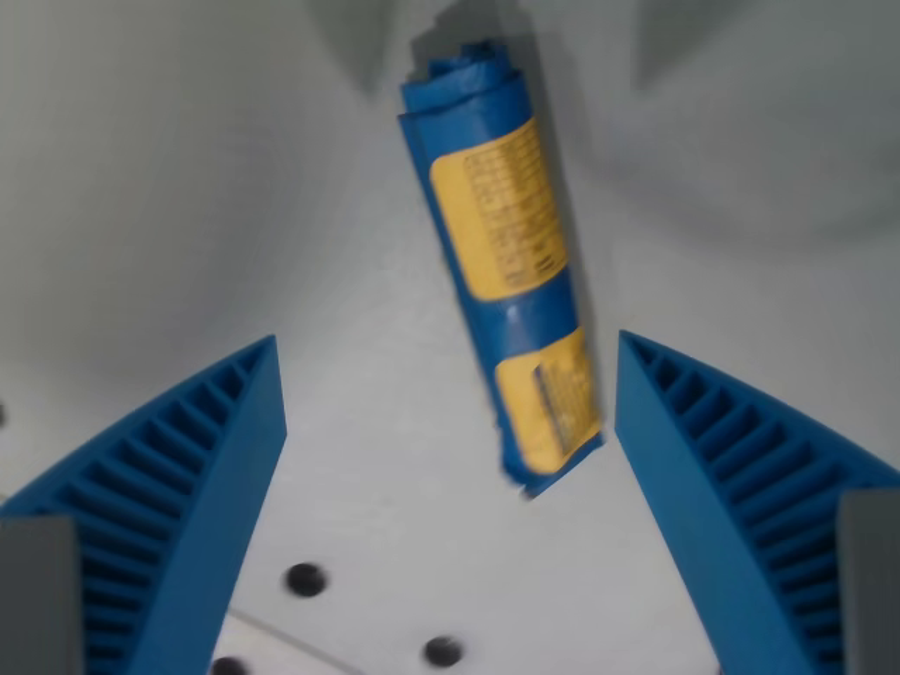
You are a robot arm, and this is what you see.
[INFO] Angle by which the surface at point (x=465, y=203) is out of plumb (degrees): 71
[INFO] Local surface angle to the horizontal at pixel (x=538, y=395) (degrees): 2
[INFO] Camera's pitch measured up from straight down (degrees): 24
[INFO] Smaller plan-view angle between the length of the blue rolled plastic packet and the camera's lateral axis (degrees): 74
